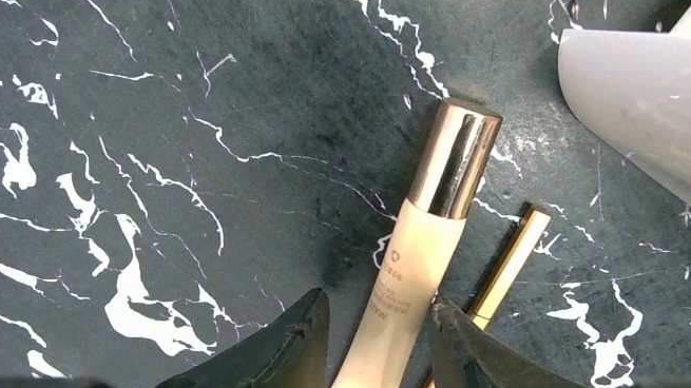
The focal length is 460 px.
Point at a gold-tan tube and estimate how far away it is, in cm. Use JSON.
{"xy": [430, 220], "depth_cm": 12.9}
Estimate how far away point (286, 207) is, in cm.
14.2
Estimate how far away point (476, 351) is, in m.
0.09
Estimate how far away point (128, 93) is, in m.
0.13
